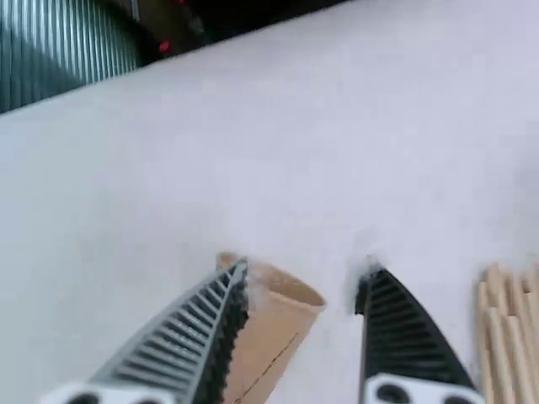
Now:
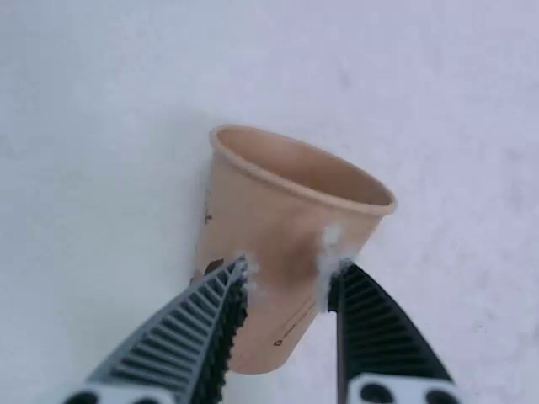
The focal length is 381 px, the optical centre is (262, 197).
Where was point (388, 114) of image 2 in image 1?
[323, 244]
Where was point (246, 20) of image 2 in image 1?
[239, 183]
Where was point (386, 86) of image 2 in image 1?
[321, 226]
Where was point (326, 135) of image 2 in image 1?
[284, 254]
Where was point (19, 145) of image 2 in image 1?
[88, 247]
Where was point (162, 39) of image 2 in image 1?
[190, 190]
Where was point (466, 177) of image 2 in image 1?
hidden
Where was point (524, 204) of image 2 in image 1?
hidden
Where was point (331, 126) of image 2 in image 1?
[287, 249]
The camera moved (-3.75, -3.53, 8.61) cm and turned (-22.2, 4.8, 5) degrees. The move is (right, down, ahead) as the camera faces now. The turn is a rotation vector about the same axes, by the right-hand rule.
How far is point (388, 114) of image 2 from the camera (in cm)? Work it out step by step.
Same point in image 1: (323, 244)
Lens distortion: small
With the camera's turn undone = (323, 244) rotated by (22.2, -4.8, -5) degrees = (289, 90)
Parallax in x = 289 - 388 = -99 px
Pixels from centre = 289 - 262 = 27 px
Depth = (focal length · move right - pixels from centre · move ahead) / parallax = (381 · (-3.75) - 27 · 8.61) / (-99) = (-1428.75 - 232.47) / (-99) = -1661.22 / (-99) = 16.8 cm
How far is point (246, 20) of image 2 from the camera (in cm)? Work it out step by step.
Same point in image 1: (239, 183)
Lens distortion: small
With the camera's turn undone = (239, 183) rotated by (22.2, -4.8, -5) degrees = (194, 28)
Parallax in x = 194 - 246 = -52 px
Pixels from centre = 194 - 262 = -68 px
Depth = (focal length · move right - pixels from centre · move ahead) / parallax = (381 · (-3.75) - (-68) · 8.61) / (-52) = (-1428.75 - (-585.48)) / (-52) = -843.27 / (-52) = 16.2 cm
